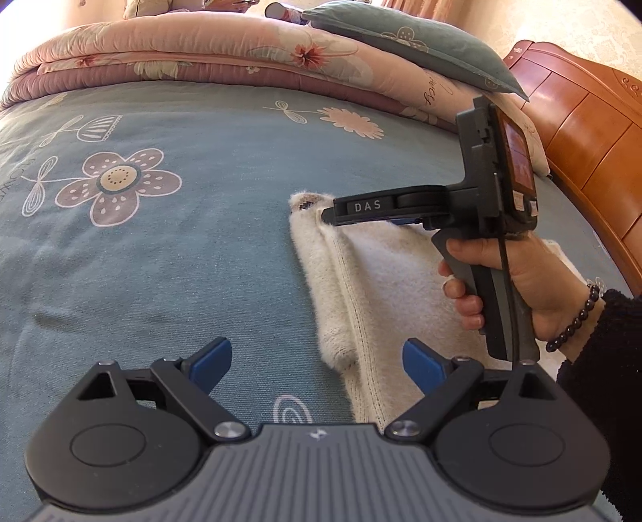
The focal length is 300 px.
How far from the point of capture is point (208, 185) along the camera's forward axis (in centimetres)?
33.0

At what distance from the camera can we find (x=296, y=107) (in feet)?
1.861

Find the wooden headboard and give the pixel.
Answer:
(582, 133)

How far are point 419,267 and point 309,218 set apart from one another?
4.62 inches

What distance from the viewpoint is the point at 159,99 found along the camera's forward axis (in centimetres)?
48.3

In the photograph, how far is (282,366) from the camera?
0.214 m

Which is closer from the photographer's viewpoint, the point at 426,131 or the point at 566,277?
the point at 566,277

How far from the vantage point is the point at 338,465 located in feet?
0.160

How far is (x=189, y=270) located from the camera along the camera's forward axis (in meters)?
0.248

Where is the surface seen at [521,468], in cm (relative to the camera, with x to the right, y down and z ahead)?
(4.1, 4.0, 3.9)

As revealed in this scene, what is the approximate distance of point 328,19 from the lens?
603 mm

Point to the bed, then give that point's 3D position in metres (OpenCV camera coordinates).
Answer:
(201, 241), at (-0.113, -0.028, 0.273)

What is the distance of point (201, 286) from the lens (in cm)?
24.0

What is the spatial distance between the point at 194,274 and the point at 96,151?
300 millimetres

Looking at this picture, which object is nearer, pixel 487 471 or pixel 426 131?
pixel 487 471

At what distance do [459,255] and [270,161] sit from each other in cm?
29.1

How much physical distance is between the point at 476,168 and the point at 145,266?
27.4 centimetres

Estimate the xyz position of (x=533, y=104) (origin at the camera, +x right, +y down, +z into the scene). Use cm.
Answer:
(98.4, -75.8, 93.3)

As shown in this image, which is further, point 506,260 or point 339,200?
point 339,200
